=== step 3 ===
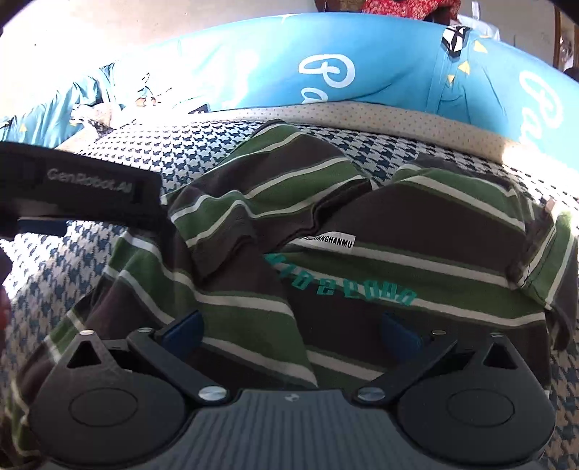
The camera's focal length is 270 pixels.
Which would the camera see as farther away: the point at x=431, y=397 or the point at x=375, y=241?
The point at x=375, y=241.
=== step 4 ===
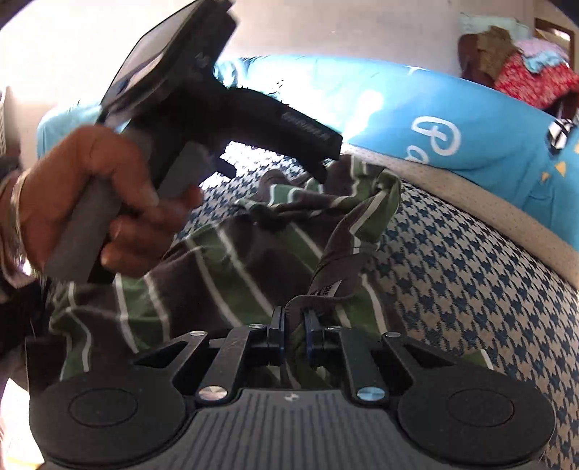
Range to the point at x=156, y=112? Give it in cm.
12 centimetres.
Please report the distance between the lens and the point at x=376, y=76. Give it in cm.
40 centimetres.
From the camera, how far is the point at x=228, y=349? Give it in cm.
8 centimetres.
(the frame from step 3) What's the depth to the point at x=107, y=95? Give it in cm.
47 centimetres.
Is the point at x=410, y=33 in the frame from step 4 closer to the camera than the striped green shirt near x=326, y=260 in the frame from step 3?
No.
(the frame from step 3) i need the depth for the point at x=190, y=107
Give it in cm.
40 centimetres.
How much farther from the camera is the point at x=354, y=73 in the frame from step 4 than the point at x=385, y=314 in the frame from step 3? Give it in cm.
30 centimetres.
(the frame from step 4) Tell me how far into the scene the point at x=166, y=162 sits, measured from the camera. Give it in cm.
14 centimetres.
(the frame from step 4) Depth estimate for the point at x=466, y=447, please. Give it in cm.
3 centimetres.
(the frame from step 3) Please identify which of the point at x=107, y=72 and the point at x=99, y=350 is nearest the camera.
The point at x=99, y=350.
